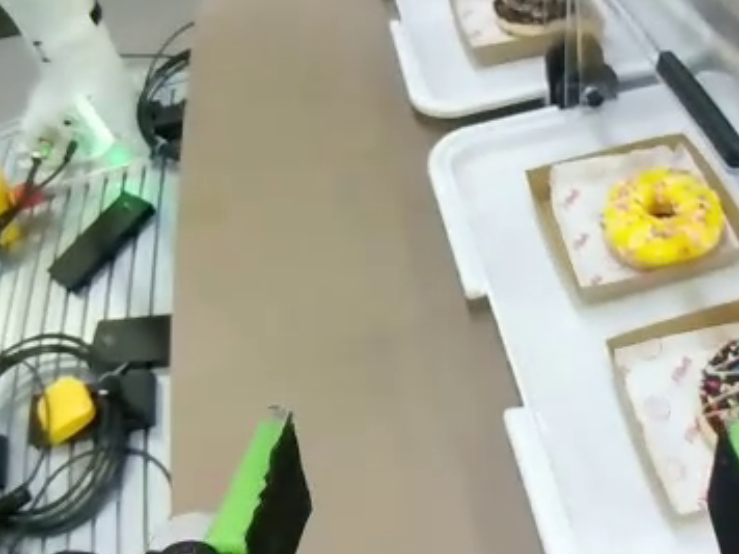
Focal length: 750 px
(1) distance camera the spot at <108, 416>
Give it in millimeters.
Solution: The range from the camera to the spot at <108, 416> is 723 millimeters.
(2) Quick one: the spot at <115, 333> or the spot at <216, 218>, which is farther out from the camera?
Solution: Of the spot at <216, 218> and the spot at <115, 333>, the camera is farther from the spot at <115, 333>.
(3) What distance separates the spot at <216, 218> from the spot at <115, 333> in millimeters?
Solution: As the crow flies, the spot at <216, 218> to the spot at <115, 333> is 219 millimeters.
